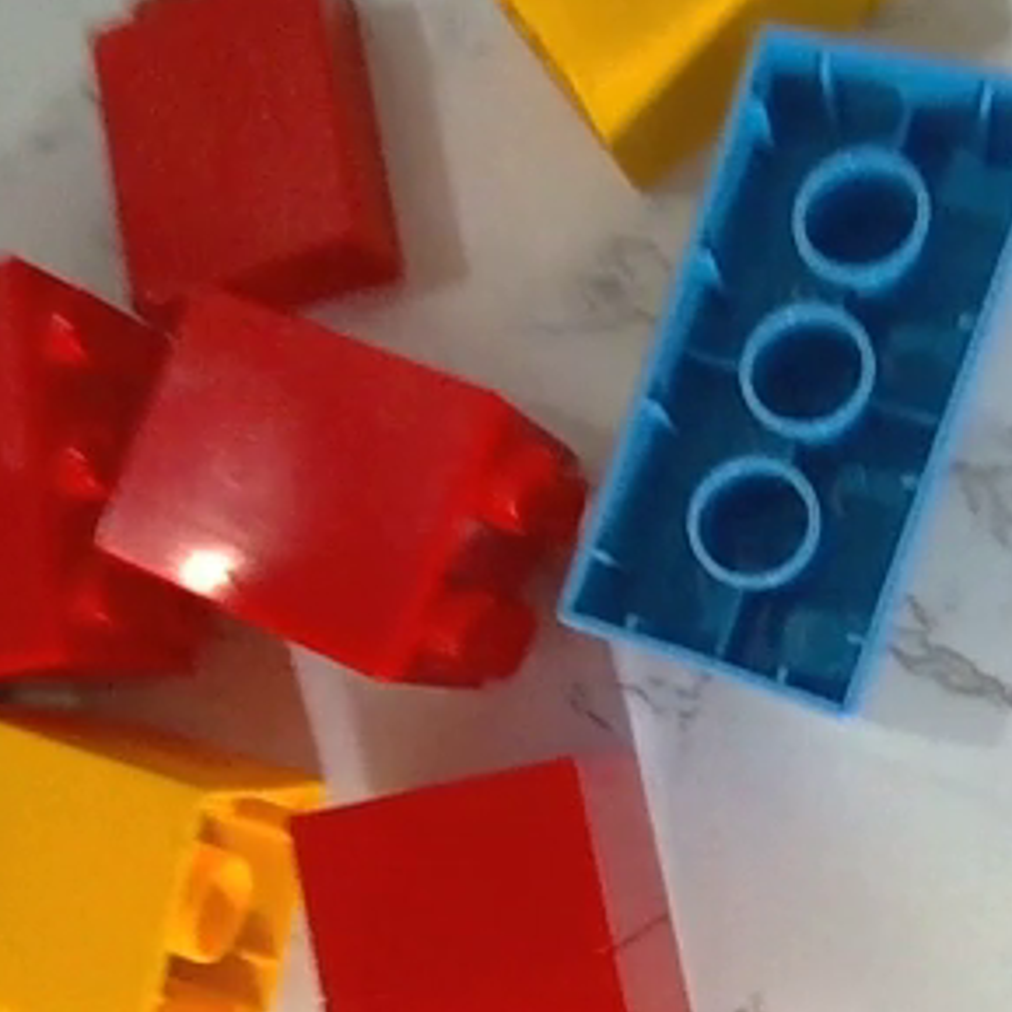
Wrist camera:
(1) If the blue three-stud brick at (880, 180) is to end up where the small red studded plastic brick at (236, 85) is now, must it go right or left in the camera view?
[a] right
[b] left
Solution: b
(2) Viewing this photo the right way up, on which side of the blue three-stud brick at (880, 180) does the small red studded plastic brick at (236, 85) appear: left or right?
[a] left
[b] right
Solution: a
